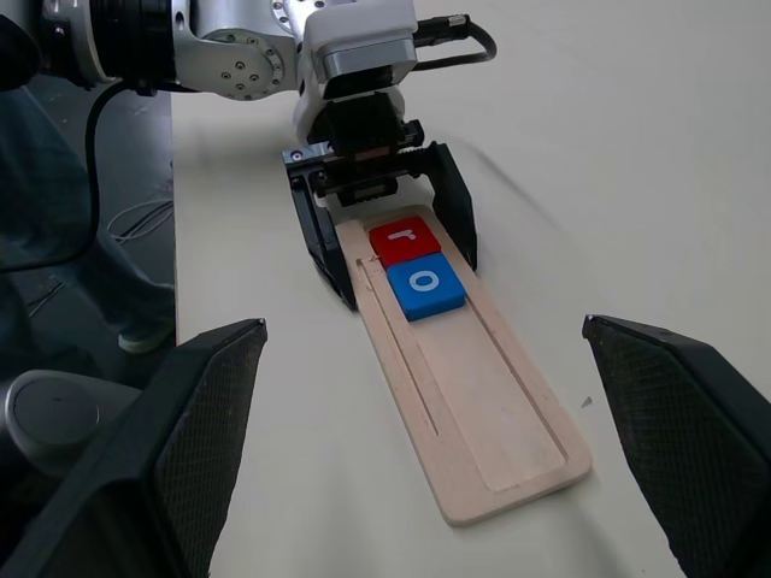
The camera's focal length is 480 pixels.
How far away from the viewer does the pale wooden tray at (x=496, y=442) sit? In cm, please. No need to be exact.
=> 19 cm
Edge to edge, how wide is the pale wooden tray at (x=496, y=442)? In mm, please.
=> 62 mm
